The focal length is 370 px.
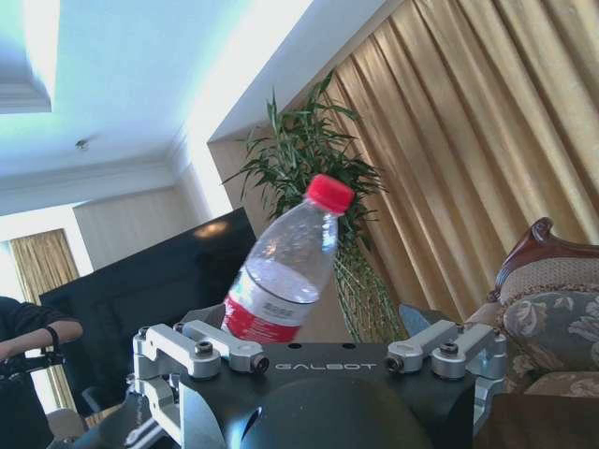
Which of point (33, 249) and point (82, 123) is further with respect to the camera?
point (33, 249)

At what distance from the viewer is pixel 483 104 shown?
205.6cm

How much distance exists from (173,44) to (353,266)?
5.416 ft

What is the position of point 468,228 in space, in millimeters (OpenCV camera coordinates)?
(1096, 9, 2314)

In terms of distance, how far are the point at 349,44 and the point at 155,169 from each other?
2.101m

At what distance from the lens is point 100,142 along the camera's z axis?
2761mm

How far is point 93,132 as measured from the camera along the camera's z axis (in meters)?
2.581

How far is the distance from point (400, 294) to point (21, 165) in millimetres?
2919

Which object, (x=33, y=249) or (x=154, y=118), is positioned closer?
(x=154, y=118)

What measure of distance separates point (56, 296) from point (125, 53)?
1.674 m

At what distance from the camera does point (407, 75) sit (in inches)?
92.30

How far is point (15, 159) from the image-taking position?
8.147 feet

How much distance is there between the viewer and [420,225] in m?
2.524

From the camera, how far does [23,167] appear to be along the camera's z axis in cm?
263.4

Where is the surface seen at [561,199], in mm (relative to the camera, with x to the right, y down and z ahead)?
(1387, -145, 1897)

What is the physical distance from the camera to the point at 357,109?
268.8 centimetres

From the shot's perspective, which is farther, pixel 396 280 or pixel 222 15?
pixel 396 280
